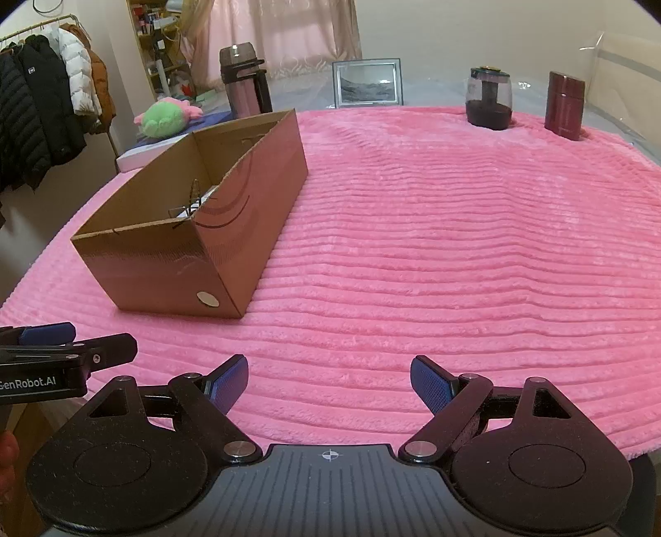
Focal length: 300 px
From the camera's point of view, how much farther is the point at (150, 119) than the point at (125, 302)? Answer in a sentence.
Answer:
The point at (150, 119) is 40.2 cm farther back.
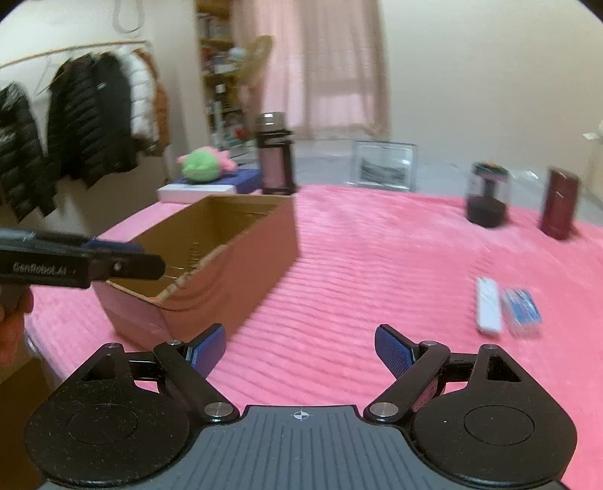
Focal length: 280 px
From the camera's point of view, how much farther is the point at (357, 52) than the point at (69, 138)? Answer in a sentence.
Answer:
The point at (357, 52) is 74.9 cm farther back.
